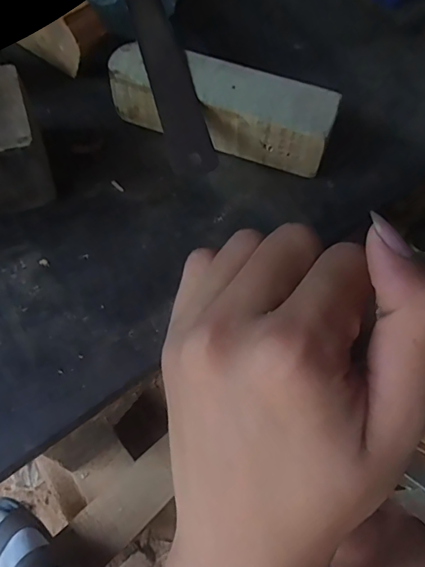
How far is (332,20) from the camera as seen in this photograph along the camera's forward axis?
0.320 meters

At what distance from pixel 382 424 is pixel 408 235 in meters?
0.672

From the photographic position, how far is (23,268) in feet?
0.666

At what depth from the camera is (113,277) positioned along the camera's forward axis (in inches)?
7.96

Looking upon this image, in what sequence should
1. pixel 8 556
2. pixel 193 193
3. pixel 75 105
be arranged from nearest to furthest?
pixel 193 193 → pixel 75 105 → pixel 8 556

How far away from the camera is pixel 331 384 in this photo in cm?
11.9

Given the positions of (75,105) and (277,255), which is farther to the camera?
(75,105)

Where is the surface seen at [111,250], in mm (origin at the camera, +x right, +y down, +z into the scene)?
(-48, -16, 209)

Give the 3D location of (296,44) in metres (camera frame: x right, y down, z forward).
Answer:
(0.058, -0.164, 0.302)

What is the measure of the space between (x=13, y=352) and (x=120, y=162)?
11.3 cm

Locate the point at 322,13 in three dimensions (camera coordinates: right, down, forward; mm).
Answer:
(81, -198, 324)

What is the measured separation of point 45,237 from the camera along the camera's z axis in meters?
0.211

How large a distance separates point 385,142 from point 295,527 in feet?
0.706

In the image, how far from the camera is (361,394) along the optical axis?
12.7 cm

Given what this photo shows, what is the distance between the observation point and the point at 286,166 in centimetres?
23.6

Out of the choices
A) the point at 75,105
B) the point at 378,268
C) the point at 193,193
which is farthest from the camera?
the point at 75,105

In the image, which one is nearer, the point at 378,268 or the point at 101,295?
the point at 378,268

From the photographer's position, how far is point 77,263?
20.5 cm

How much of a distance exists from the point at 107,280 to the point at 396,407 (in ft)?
0.430

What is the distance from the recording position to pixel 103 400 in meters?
0.174

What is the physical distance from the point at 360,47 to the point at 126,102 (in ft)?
0.579

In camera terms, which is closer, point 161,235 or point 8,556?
point 161,235

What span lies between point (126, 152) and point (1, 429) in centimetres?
15.0
